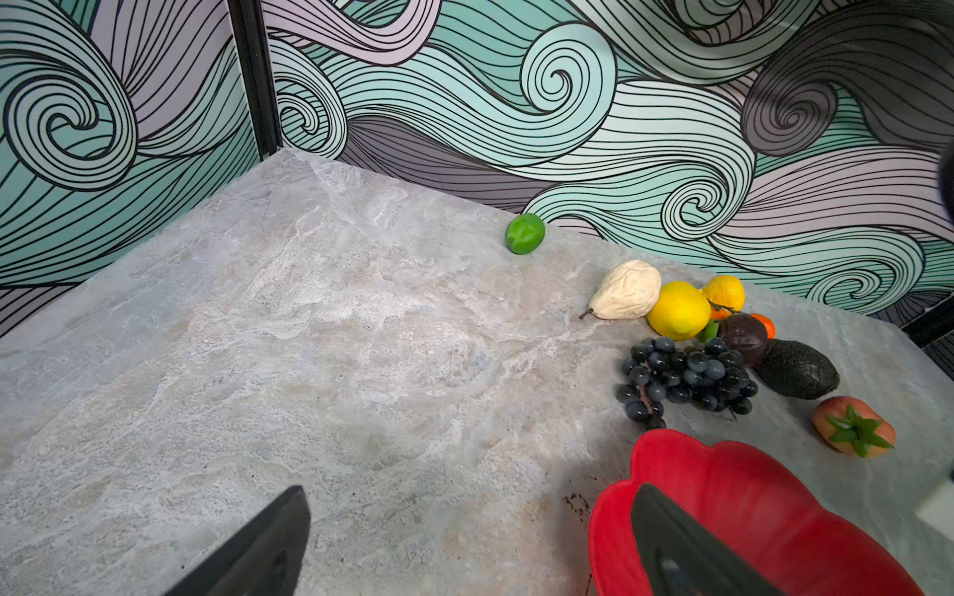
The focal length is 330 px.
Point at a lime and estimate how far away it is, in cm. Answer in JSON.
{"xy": [524, 234], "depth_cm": 47.7}
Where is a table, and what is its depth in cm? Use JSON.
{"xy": [310, 335], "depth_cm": 32.7}
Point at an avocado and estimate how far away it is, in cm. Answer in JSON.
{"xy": [797, 369], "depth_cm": 39.0}
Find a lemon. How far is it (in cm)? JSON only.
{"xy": [678, 310], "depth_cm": 42.0}
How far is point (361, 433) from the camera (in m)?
0.275
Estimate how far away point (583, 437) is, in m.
0.315
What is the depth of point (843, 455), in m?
0.370
